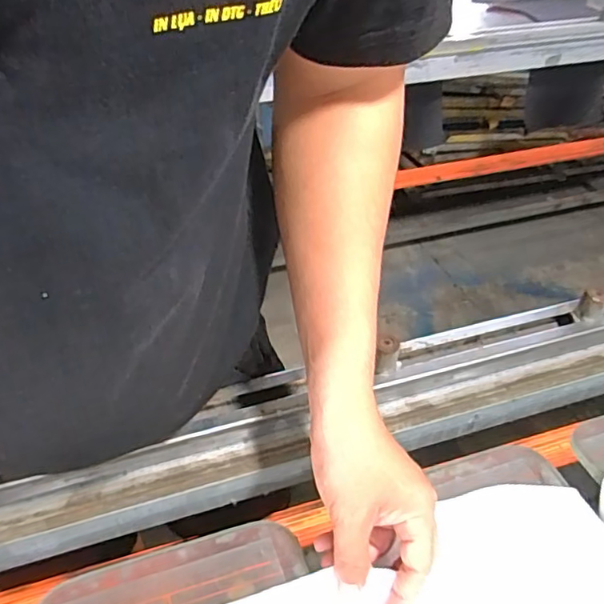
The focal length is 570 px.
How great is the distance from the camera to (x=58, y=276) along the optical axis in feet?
0.796

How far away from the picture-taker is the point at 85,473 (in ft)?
1.478

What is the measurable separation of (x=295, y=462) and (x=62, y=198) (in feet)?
1.080

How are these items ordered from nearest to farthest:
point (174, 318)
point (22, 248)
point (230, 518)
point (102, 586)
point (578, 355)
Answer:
point (22, 248) < point (174, 318) < point (102, 586) < point (578, 355) < point (230, 518)

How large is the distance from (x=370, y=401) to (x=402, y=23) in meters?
0.227

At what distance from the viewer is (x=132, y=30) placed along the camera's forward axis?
0.195 meters

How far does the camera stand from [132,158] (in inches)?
9.00

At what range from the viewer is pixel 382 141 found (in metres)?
0.384

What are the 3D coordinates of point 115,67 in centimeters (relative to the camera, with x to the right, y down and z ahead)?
(-6.5, -8.0, 20.1)

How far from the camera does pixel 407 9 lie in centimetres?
31.1

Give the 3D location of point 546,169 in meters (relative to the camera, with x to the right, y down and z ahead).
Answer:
(0.957, -0.512, 2.338)

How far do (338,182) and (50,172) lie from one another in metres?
0.200

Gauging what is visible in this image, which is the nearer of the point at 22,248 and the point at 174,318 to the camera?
the point at 22,248

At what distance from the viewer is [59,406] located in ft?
0.977

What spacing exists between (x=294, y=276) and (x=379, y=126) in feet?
0.371

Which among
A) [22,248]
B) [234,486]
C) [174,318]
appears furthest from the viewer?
[234,486]

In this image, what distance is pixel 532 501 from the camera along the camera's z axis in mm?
463

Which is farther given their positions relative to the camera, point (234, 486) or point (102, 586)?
point (234, 486)

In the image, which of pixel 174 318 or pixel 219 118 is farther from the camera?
pixel 174 318

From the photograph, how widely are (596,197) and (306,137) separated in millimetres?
2256

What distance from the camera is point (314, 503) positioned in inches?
29.97

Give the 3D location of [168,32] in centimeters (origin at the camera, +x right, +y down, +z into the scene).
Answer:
(-4.6, -9.1, 20.2)

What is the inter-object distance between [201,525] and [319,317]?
17.12 inches
